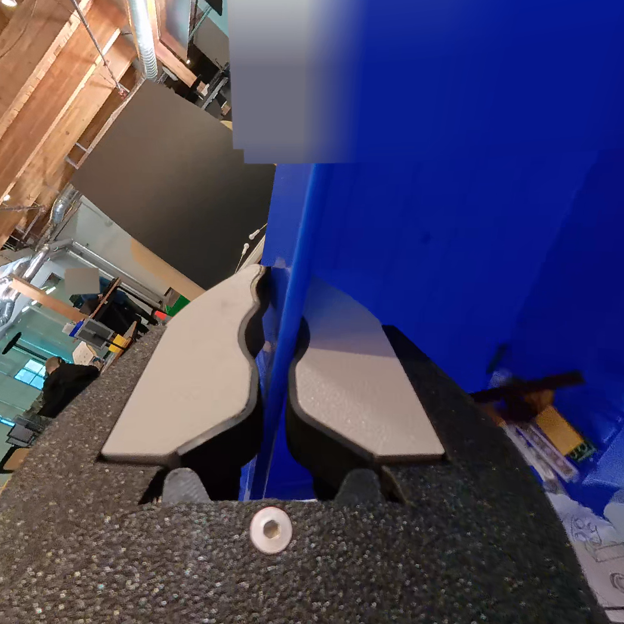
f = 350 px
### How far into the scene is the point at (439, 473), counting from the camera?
Approximately 65 millimetres.

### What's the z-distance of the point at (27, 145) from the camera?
Around 4273 millimetres.

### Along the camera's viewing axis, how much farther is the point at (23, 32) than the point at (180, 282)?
That's about 2392 millimetres.

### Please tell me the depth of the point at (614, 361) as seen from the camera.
Depth: 208 millimetres.

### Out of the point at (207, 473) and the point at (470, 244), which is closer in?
The point at (207, 473) is nearer the lens.

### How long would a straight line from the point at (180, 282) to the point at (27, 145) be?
The distance is about 5599 millimetres.

